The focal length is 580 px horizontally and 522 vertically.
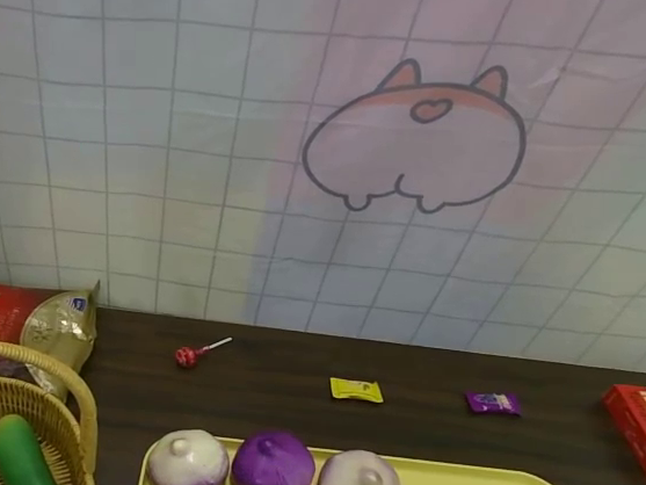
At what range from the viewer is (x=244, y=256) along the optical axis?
0.722m

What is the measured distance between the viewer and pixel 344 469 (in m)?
0.563

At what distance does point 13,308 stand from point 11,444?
0.768 feet

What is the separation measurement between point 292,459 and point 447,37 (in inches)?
17.60

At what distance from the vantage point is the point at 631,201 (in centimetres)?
68.6

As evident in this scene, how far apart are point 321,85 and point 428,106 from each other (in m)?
0.103

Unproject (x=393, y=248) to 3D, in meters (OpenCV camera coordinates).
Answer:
(0.078, 0.009, 0.714)

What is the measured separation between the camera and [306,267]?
0.732 m

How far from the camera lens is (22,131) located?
59.1cm

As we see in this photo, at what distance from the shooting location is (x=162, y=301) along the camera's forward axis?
0.770 m

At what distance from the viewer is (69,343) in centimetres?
66.4

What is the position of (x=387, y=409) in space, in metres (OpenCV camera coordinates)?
(0.075, 0.222, 0.716)

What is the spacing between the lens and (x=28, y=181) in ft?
2.085

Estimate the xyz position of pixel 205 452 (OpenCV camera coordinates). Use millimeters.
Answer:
(-111, 227, 538)

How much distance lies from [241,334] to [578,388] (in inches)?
17.21

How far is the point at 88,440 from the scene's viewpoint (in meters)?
0.449
